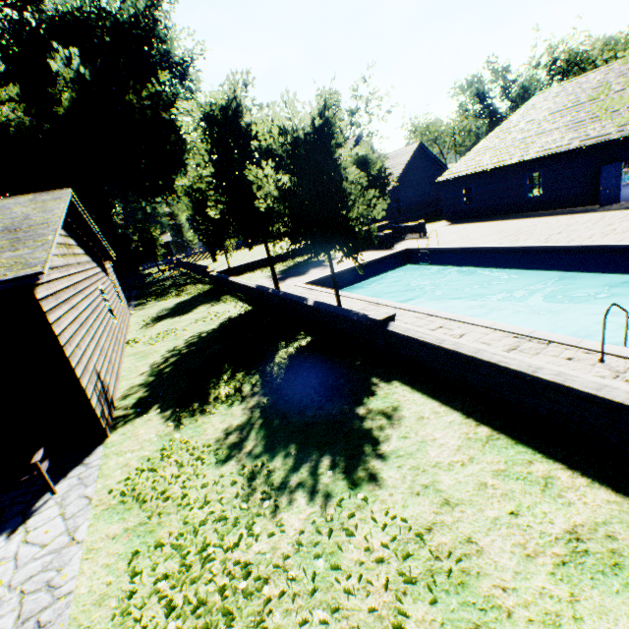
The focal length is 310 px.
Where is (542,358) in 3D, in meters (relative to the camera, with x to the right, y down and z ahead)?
(4.16, 0.80, 5.75)

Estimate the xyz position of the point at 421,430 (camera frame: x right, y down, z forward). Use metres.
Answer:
(1.60, 1.75, 4.73)

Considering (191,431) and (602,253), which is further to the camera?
(602,253)

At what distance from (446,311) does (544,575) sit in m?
12.6

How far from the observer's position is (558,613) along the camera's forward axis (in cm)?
252

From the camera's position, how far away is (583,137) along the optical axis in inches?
725

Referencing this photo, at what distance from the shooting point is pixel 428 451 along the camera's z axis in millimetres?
4336

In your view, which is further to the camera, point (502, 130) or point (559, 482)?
point (502, 130)

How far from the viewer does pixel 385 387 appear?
6.00m

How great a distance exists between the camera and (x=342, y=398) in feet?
19.6

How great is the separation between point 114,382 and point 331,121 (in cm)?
896

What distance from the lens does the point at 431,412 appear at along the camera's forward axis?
5.06m

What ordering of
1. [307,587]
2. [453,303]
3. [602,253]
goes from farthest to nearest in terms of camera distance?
1. [453,303]
2. [602,253]
3. [307,587]

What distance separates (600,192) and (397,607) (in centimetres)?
2327

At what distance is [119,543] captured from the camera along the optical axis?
4.05 m

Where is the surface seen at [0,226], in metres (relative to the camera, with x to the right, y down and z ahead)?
(-6.52, -1.83, 6.53)

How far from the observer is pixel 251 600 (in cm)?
310

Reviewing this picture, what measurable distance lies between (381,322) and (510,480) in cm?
364

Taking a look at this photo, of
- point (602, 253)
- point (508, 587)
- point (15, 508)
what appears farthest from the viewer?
point (602, 253)

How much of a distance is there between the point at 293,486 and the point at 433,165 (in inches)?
1540

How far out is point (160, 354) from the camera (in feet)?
35.8

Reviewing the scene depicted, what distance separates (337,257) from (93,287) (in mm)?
15253

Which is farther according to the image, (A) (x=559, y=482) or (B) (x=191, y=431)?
(B) (x=191, y=431)
